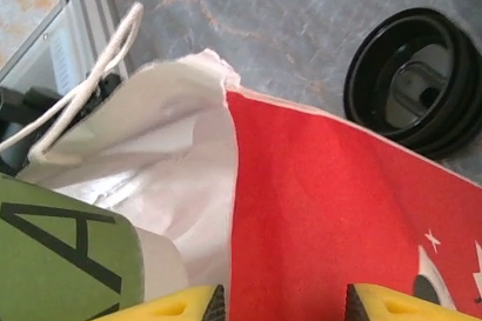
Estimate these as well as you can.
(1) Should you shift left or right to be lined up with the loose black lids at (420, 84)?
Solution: right
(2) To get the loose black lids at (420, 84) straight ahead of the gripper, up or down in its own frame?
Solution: down
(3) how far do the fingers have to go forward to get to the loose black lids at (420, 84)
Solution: 20.3 cm
